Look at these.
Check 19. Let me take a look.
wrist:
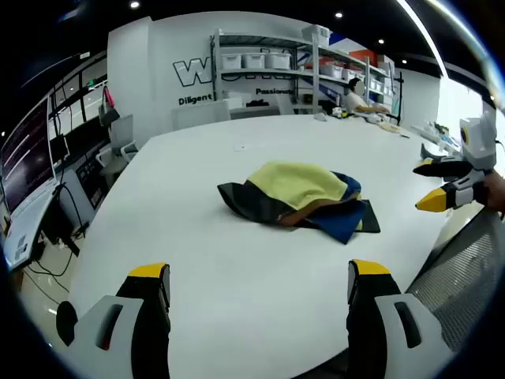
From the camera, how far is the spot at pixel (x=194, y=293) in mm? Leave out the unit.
170
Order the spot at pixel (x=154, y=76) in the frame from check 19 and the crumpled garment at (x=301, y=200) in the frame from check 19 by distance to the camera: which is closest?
crumpled garment at (x=301, y=200) in the frame from check 19
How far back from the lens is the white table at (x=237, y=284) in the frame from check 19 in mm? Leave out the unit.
183
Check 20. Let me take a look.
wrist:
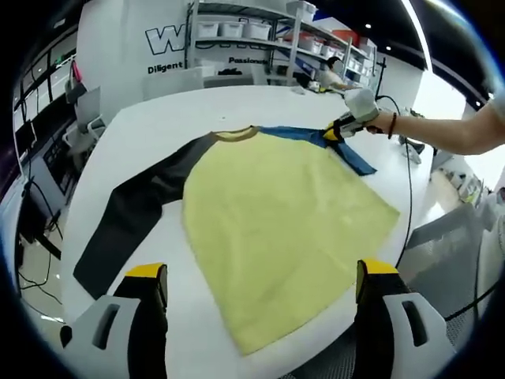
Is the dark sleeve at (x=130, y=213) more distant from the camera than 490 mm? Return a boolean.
False
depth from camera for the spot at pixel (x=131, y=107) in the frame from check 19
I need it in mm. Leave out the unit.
1746
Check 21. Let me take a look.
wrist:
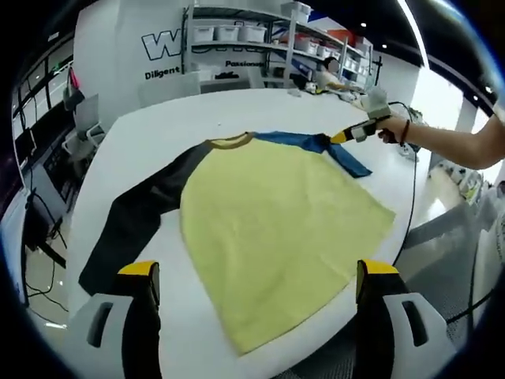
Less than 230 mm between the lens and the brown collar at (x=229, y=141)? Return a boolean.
False
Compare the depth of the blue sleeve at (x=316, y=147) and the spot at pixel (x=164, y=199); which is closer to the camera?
spot at pixel (x=164, y=199)
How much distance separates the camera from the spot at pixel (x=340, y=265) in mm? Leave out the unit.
202
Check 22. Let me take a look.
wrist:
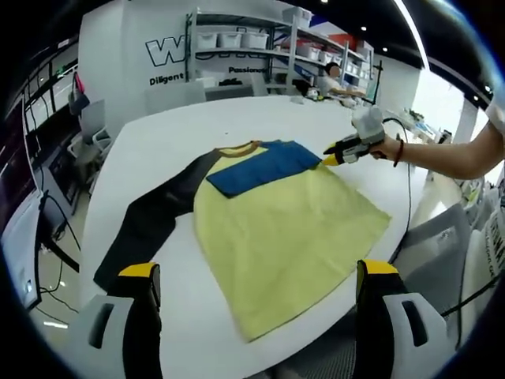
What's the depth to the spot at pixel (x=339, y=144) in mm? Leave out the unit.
379
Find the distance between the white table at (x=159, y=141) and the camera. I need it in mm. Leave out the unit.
522
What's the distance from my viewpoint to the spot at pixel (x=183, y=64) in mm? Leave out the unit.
1819
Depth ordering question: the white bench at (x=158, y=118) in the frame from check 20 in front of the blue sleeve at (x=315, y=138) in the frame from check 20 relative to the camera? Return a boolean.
False
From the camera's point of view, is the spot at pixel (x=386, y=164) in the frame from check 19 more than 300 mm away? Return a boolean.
True
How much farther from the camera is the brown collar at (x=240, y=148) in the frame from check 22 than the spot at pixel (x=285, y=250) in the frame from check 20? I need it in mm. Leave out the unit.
272
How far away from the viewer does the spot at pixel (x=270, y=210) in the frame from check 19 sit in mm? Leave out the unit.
274
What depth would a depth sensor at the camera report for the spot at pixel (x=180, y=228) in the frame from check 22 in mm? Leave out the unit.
268
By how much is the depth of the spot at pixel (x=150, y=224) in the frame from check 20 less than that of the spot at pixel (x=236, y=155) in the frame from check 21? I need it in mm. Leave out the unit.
169
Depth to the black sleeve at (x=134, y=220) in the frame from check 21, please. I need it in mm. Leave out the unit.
221
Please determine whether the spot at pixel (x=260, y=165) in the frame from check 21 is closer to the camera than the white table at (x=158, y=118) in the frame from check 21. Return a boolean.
True
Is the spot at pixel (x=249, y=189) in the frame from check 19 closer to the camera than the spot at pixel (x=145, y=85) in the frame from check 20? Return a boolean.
True
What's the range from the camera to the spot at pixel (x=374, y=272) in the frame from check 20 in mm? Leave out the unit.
73
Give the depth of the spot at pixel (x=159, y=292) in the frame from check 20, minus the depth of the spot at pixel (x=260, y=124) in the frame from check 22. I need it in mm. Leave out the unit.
-571
